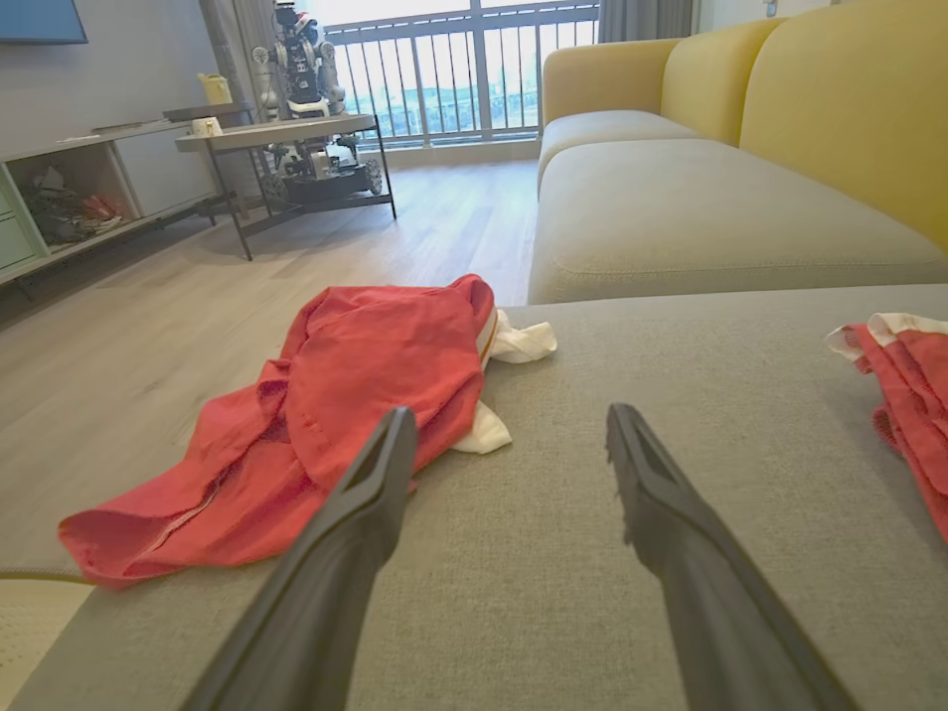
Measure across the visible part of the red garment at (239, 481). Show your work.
Physical size ~ 28.3 cm
Edges: (105, 585), (490, 289)
Size in the image = sqrt((490 - 105)**2 + (585 - 289)**2) = 486 px
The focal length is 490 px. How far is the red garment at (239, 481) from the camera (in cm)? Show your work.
Depth = focal length * physical size / size in the image = 490 * 28.3 / 486 = 28.5 cm
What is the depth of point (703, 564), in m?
0.067
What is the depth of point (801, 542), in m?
0.216
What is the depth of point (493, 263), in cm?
159.9
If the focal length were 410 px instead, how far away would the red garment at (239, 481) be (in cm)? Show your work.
Depth = focal length * physical size / size in the image = 410 * 28.3 / 486 = 23.9 cm
